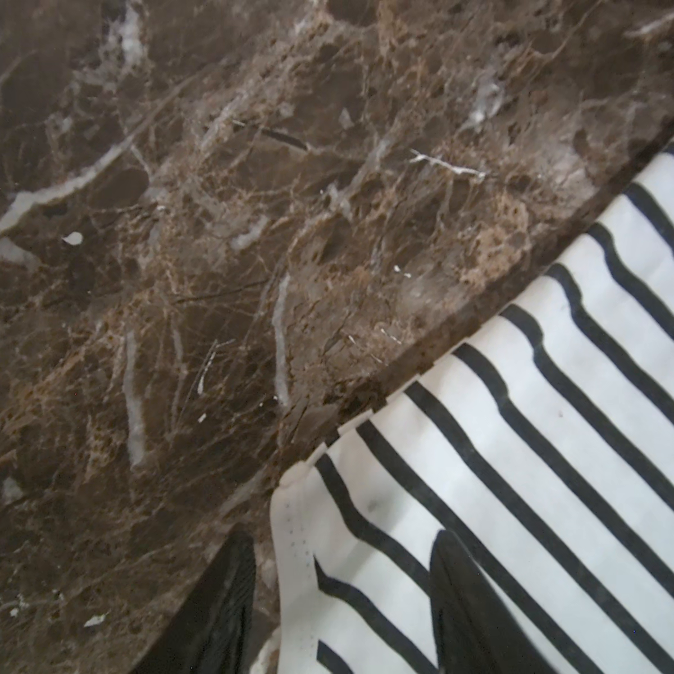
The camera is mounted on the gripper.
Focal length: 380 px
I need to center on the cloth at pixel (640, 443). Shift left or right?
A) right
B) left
A
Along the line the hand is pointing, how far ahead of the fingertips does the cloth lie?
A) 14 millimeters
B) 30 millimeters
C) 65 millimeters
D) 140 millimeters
B
